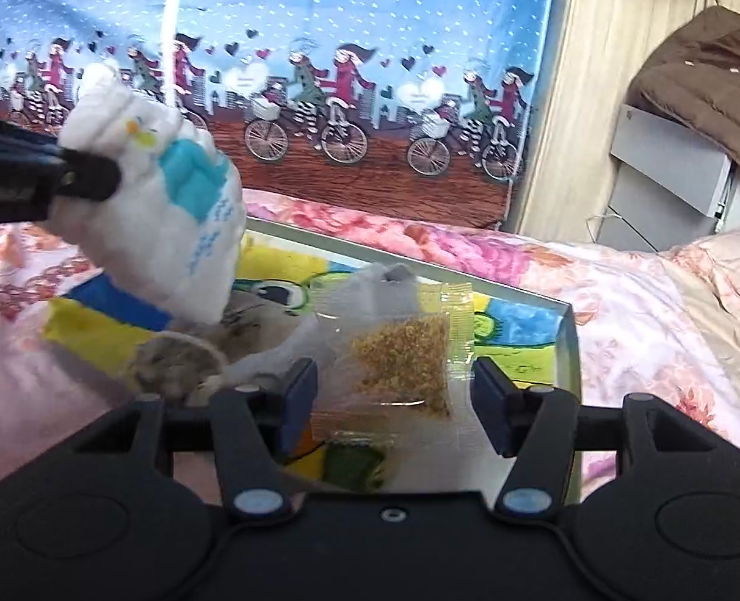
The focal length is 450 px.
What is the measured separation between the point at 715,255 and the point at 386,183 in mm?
682

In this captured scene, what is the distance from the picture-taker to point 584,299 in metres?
0.42

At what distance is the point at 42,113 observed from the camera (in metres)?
0.86

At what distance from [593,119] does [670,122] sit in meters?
0.25

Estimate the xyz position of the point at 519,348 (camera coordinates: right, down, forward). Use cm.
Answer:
(12.2, 4.0, 35.8)

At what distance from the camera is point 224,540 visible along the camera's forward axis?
51 millimetres

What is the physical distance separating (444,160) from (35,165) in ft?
2.95

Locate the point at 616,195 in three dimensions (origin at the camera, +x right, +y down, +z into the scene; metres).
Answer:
(0.571, -0.238, 0.923)

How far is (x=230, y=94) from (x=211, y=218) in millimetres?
762

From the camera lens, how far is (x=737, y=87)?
1.635 feet

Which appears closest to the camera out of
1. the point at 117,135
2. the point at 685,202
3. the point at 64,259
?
the point at 117,135

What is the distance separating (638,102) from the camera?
0.77 metres

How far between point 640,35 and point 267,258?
937 mm

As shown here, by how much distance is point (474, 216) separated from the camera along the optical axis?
40.51 inches

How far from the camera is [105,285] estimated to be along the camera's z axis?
0.997 ft

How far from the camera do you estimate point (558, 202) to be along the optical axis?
99.2 cm

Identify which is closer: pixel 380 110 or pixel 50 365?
pixel 50 365

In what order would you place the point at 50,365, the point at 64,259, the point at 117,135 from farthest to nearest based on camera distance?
the point at 64,259, the point at 50,365, the point at 117,135

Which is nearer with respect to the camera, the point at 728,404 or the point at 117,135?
the point at 117,135

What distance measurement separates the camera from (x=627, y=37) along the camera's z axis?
2.490 feet

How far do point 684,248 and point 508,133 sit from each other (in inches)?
19.95

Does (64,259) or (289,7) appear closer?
(64,259)

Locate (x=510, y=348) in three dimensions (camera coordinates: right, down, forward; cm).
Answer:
(11.4, 4.0, 35.7)
